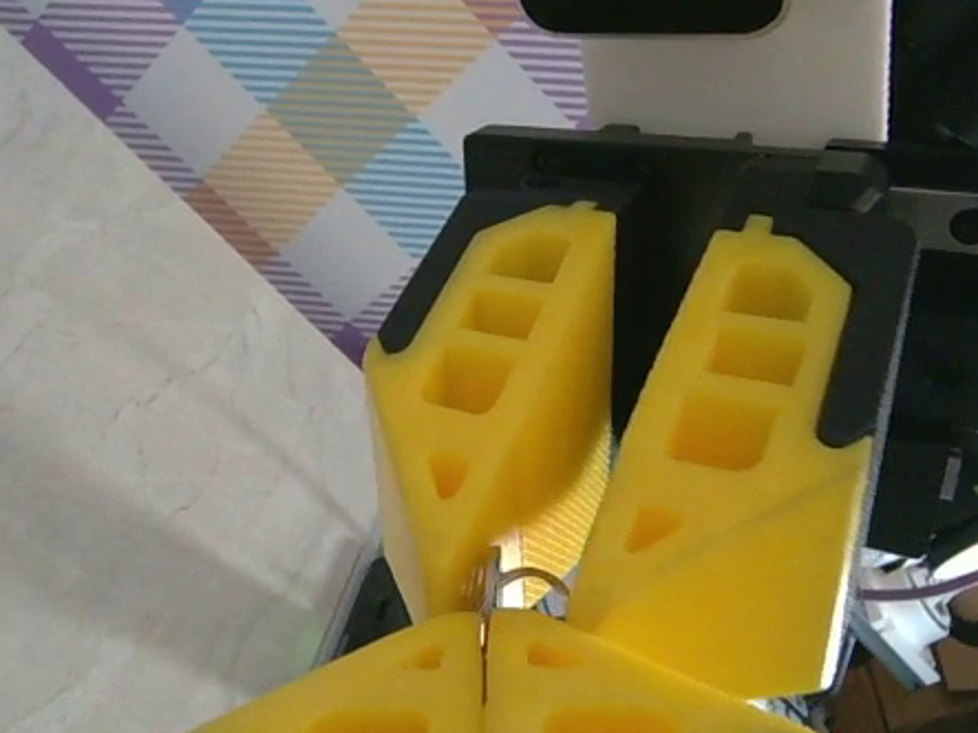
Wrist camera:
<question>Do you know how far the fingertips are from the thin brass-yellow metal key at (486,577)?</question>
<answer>roughly 0.9 centimetres</answer>
